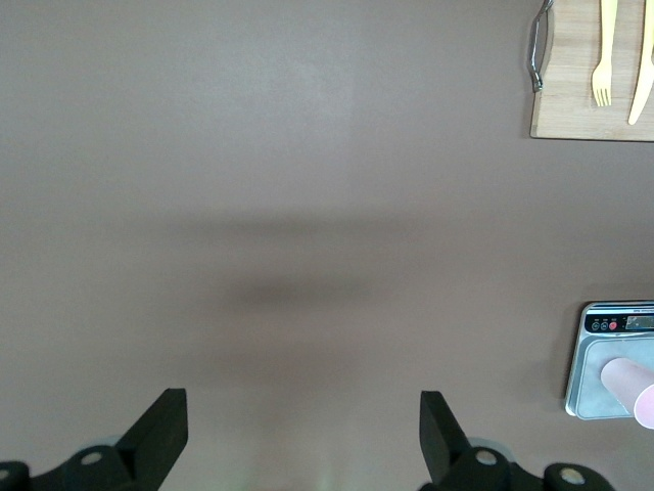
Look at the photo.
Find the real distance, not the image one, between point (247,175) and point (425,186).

0.247 m.

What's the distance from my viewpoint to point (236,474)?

0.652 m.

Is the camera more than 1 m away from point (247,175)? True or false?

False.

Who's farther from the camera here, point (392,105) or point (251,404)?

Point (251,404).

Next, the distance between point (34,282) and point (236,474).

0.428 m.

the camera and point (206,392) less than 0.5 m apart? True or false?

False.

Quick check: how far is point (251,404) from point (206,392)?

0.072 m.

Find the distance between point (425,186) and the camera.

0.559 m.

